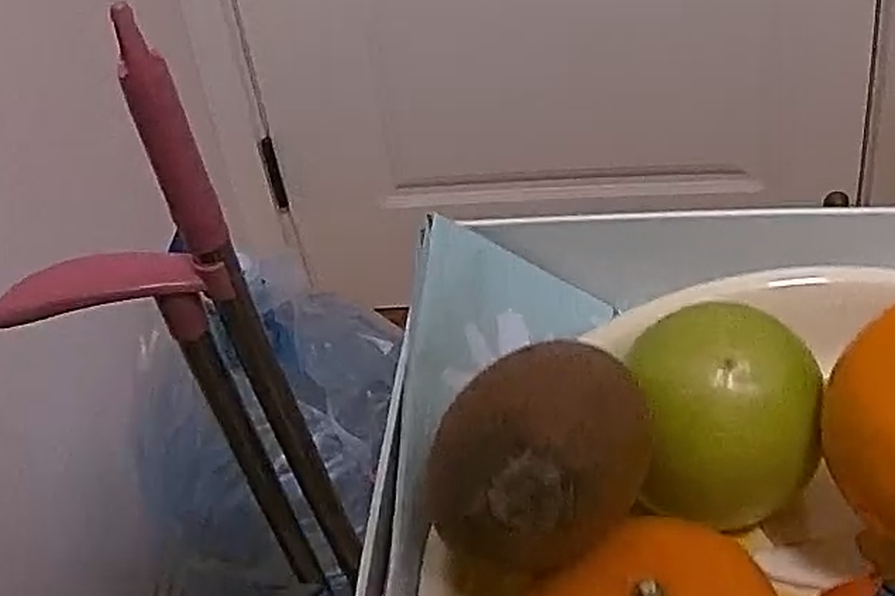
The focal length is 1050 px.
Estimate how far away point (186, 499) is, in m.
0.844
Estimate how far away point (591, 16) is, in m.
1.162
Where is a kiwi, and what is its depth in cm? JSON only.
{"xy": [539, 460], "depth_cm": 18.8}
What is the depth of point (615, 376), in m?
0.211
